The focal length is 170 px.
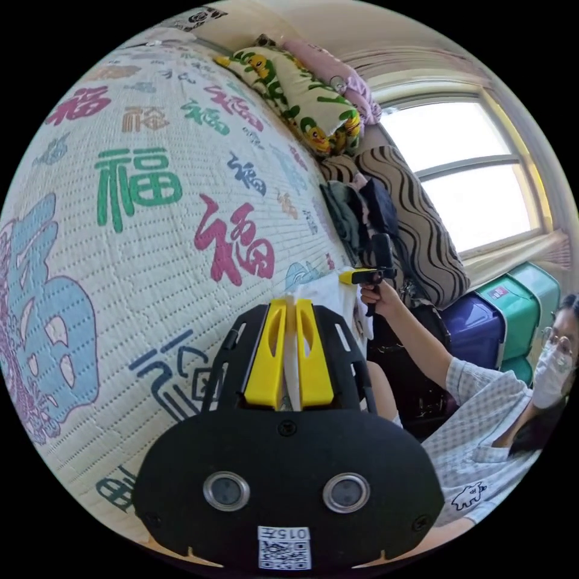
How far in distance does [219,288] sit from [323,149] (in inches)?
52.95

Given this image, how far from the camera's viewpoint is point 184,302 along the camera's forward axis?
0.541 feet

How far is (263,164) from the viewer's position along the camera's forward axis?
37.2cm

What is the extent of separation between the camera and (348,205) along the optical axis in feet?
2.66

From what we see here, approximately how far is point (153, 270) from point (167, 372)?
105 mm

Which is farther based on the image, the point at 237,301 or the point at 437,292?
the point at 437,292

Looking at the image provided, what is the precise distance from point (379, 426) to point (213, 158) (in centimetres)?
39.4

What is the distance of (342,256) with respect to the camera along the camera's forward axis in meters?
0.73

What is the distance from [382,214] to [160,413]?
38.93 inches

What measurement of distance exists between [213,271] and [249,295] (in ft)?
0.21

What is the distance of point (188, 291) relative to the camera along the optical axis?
171 millimetres

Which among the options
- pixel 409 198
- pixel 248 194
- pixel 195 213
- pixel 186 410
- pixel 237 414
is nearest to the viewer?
pixel 237 414

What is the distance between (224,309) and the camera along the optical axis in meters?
0.20

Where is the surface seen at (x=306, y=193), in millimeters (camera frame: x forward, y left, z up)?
(575, -56, 385)

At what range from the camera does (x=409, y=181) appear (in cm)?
89.5

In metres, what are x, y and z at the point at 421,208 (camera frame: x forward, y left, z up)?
(0.915, -0.942, 0.627)

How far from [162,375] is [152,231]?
0.15m

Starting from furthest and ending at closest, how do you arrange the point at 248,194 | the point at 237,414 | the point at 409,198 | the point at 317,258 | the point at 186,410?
the point at 409,198
the point at 317,258
the point at 248,194
the point at 186,410
the point at 237,414

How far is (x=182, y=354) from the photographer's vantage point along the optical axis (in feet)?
0.49

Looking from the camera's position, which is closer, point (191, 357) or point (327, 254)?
point (191, 357)

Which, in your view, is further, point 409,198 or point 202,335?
point 409,198

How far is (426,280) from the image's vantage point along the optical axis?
103.6 cm

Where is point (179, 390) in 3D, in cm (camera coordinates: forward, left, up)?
(13.4, 11.5, -9.6)
